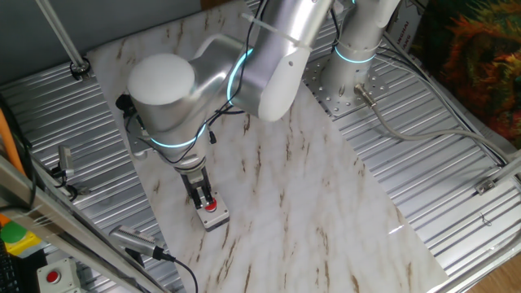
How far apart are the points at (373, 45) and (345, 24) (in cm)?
10.0
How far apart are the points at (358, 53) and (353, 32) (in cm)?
7.3
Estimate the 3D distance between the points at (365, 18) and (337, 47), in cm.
14.9
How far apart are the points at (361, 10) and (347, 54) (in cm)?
15.1
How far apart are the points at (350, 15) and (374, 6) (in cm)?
10.0
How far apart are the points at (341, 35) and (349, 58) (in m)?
0.072
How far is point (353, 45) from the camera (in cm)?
104.2
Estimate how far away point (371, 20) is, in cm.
95.7
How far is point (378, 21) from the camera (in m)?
0.956
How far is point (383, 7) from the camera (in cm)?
90.0
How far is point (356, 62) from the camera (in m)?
1.092
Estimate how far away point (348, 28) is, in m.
1.013
